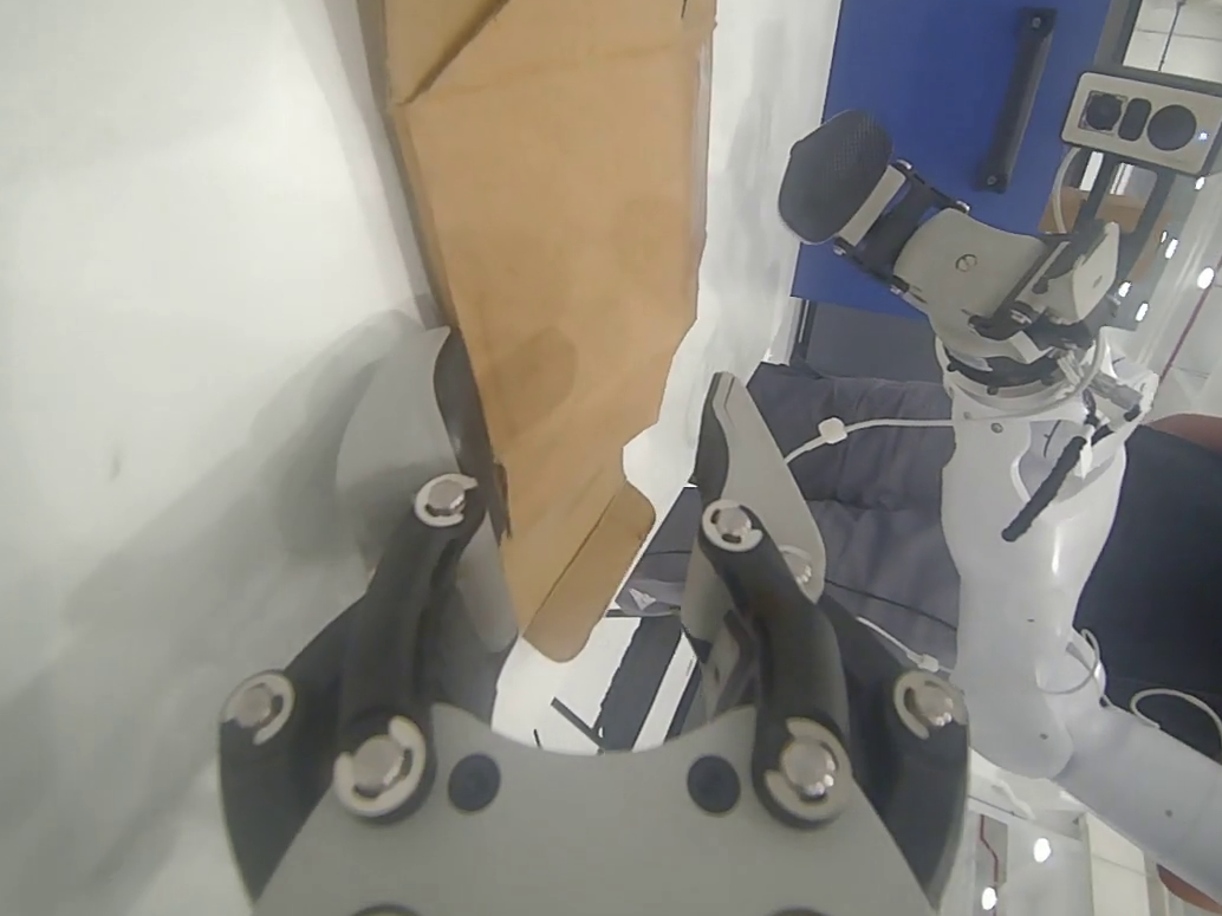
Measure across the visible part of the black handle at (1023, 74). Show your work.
Physical size ≈ 13.6 cm
Endpoints: (992, 191), (1042, 8)
Size in pixels = sqrt((1042 - 992)^2 + (191 - 8)^2) = 190 px
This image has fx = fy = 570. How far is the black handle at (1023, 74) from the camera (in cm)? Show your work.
Depth = focal length * physical size / size in pixels = 570 * 13.6 / 190 = 40.8 cm
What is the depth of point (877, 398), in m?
0.839
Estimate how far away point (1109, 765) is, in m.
0.410
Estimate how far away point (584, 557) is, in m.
0.212
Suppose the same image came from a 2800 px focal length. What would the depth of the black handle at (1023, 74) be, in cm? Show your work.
Depth = focal length * physical size / size in pixels = 2800 * 13.6 / 190 = 200.4 cm
